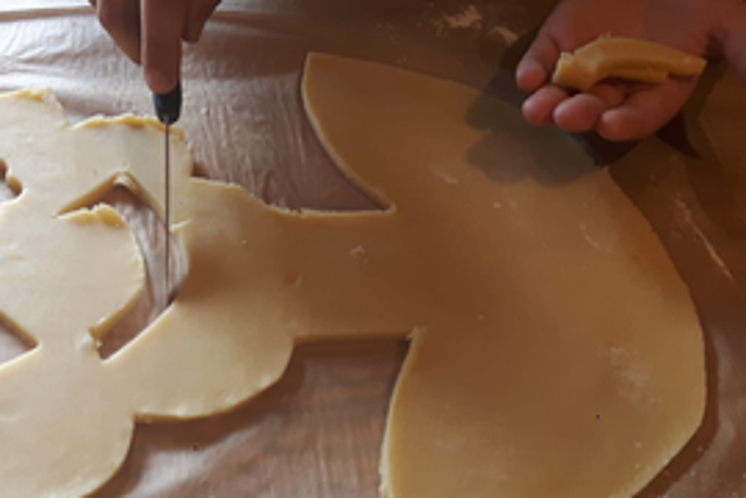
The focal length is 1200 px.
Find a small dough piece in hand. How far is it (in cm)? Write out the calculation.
Position in the image: (623, 62)
Endpoints: (556, 67), (703, 59)
Apparent size = sqrt((703 - 556)**2 + (67 - 59)**2) = 147 px
Physical size ~ 6.9 cm
Distance from the camera = focal length * physical size / apparent size = 1200 * 6.9 / 147 = 56.3 cm
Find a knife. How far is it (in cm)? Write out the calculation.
Position in the image: (169, 120)
Endpoints: (167, 305), (178, 84)
Apparent size = sqrt((178 - 167)**2 + (305 - 84)**2) = 221 px
Physical size ~ 9.3 cm
Distance from the camera = focal length * physical size / apparent size = 1200 * 9.3 / 221 = 50.5 cm
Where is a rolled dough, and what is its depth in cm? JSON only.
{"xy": [261, 280], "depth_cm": 52.5}
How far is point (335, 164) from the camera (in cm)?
59.5
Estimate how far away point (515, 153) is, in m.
0.59
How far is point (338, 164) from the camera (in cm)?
59.0
